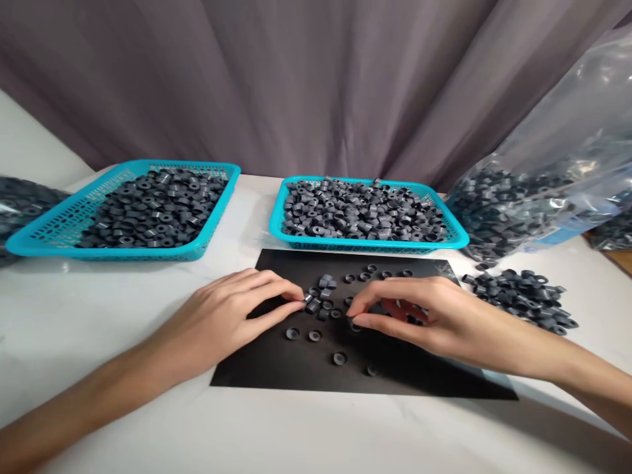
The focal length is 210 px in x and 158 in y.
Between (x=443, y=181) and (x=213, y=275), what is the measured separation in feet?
1.77

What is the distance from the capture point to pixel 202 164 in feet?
1.35

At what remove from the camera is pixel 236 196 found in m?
0.43

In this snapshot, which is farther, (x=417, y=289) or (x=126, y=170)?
(x=126, y=170)

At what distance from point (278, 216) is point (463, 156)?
0.41m

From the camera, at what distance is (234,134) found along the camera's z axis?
41.2 cm

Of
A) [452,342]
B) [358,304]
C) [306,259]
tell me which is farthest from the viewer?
[306,259]

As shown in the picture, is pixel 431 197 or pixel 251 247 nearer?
pixel 251 247

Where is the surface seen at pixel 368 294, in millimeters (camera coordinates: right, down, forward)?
(46, 66, 180)

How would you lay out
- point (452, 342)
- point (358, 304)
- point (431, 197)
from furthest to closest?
point (431, 197) > point (358, 304) > point (452, 342)

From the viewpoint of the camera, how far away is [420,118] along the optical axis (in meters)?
0.34

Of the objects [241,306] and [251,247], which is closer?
[241,306]

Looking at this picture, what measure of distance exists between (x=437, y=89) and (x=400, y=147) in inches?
4.50

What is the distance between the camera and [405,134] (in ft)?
1.22

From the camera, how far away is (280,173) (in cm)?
48.5

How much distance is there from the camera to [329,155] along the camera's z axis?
17.01 inches

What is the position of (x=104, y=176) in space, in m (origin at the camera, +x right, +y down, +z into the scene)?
(-0.335, -0.128, 0.343)

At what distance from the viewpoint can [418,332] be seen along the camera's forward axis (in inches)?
6.21

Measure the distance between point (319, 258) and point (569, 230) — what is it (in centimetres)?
37.5

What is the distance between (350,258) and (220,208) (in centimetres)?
21.8

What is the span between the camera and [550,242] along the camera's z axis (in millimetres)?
322

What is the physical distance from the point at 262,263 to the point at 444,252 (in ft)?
0.98

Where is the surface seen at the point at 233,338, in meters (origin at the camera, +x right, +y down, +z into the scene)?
(-0.068, 0.111, 0.175)
